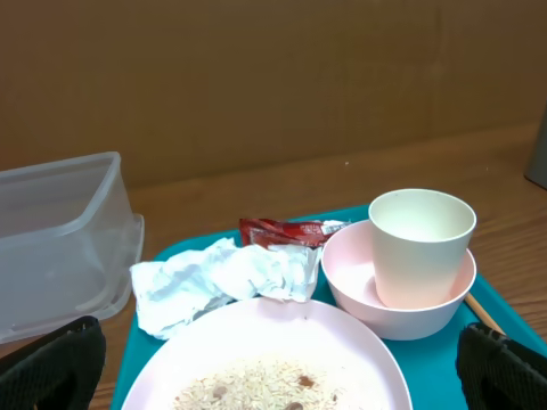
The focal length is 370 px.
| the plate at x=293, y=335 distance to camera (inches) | 11.4 |
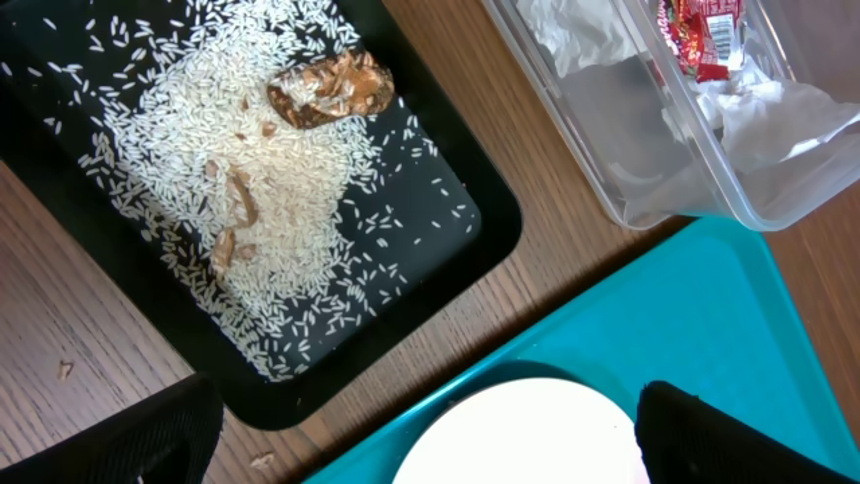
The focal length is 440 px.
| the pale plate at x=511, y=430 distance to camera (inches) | 11.3 |
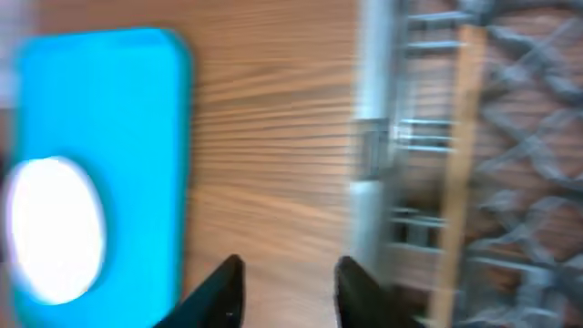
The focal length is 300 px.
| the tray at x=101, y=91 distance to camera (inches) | 14.3 |
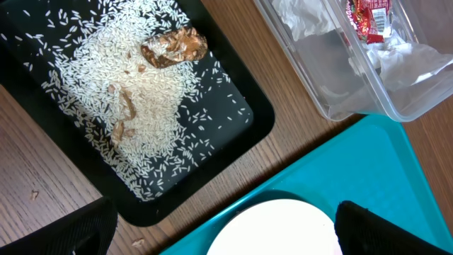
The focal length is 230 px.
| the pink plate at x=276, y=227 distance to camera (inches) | 11.2 |
